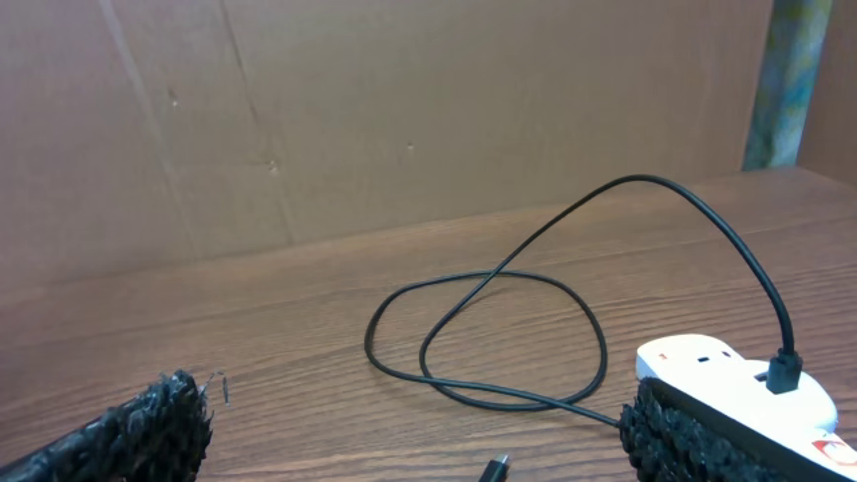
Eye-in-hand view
(1) The black plug at column 785, row 368 is on the left or the right of the end effector?
Solution: right
(2) How far ahead of the fingertips is the black plug at column 785, row 368, measured along the gripper's pointing direction, in cm? Just the number.
Solution: 4.6
